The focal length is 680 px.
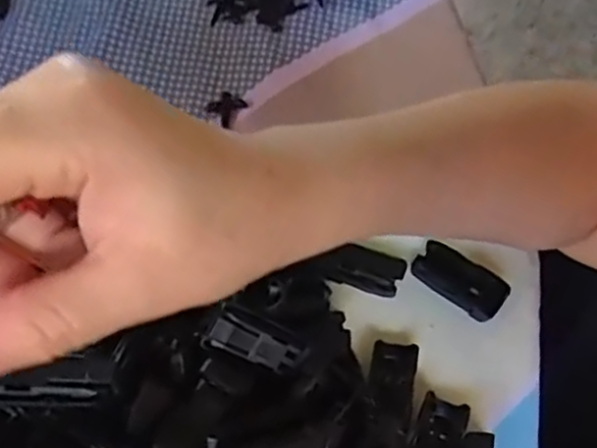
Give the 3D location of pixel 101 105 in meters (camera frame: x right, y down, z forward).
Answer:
(-0.046, -0.027, 0.186)

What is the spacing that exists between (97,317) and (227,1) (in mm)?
298

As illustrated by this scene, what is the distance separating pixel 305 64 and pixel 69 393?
0.248 m

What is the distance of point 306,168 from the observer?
0.230 m

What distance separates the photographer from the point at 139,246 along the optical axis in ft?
0.636

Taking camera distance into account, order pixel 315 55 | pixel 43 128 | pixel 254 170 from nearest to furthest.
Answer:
1. pixel 43 128
2. pixel 254 170
3. pixel 315 55

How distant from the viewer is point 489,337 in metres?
0.312

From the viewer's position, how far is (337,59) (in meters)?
0.409

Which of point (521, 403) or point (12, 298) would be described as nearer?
point (12, 298)

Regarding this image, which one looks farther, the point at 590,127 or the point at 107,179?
the point at 590,127

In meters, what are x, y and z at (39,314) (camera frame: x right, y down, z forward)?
(-0.064, 0.025, 0.188)

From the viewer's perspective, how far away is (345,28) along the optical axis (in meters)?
0.427

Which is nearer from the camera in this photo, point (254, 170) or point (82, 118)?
point (82, 118)

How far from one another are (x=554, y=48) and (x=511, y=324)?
126.9 centimetres

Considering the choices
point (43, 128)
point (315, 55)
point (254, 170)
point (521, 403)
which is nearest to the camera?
point (43, 128)

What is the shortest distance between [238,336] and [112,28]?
0.264 meters

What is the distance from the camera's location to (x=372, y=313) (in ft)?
1.061

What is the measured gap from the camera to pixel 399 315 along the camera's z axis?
32.1 centimetres

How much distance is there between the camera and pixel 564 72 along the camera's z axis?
1433mm

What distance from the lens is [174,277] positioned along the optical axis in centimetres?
20.0

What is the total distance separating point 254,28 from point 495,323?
228 mm

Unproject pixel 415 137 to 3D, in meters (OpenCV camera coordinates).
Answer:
(0.046, -0.032, 0.265)

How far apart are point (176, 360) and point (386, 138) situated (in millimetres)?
110
